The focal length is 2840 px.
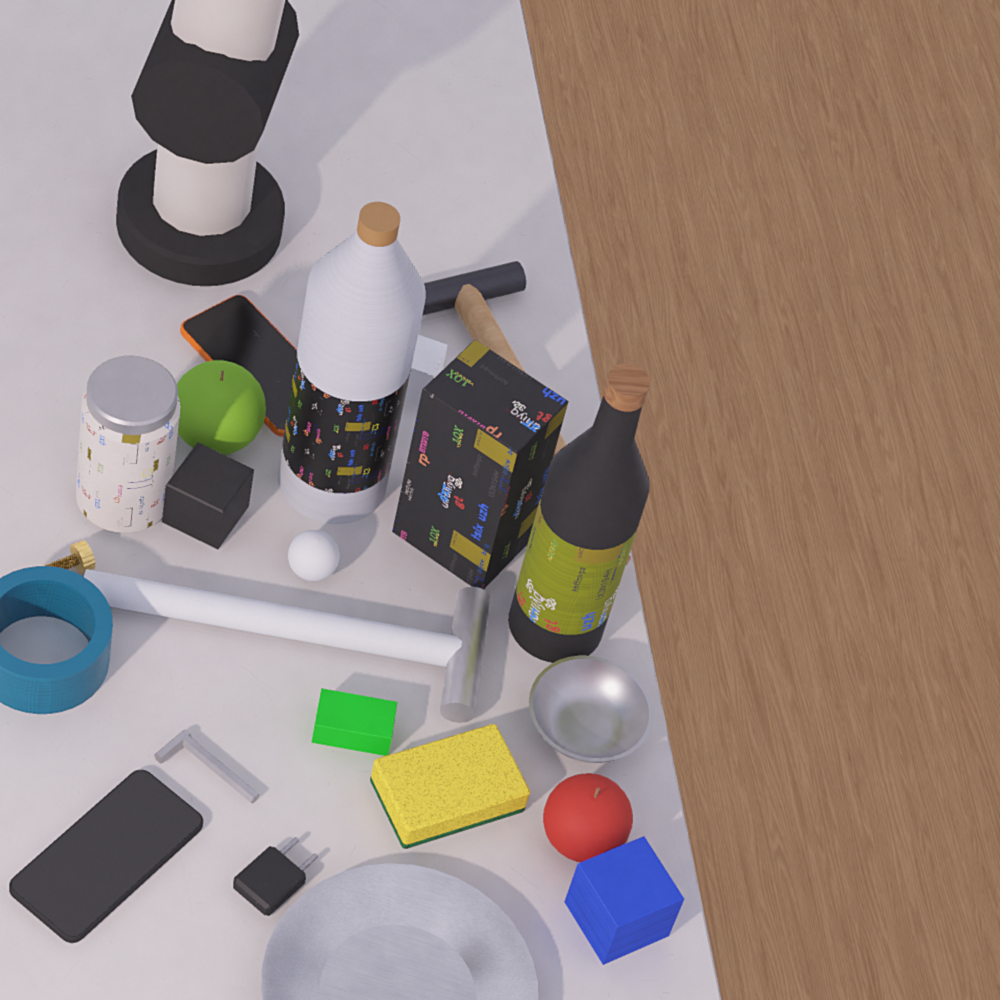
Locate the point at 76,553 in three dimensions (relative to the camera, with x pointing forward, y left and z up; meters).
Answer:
(2.180, 0.325, -0.041)

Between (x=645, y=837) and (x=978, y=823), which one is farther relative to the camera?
(x=978, y=823)

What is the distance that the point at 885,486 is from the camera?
11.619ft

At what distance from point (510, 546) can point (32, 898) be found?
477 mm

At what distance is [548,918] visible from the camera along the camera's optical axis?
207.1cm

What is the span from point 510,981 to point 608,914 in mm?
85

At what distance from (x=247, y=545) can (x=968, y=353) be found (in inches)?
66.68

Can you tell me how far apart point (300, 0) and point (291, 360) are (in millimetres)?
442

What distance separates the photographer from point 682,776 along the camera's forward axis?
127.18 inches

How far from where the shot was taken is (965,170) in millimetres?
3912

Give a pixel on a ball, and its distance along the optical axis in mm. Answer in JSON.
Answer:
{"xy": [313, 555], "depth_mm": 2191}

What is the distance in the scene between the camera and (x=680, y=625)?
336.0 cm

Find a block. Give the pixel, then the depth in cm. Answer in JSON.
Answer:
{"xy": [623, 900], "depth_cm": 202.3}

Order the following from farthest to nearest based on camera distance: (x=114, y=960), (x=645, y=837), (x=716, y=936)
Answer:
1. (x=716, y=936)
2. (x=645, y=837)
3. (x=114, y=960)

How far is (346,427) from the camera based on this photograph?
2.162 m

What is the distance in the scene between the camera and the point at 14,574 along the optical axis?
2122 millimetres

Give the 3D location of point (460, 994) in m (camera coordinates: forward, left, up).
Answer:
(2.017, 0.028, -0.351)

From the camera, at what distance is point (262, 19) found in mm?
2194

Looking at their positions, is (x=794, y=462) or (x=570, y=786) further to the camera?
(x=794, y=462)
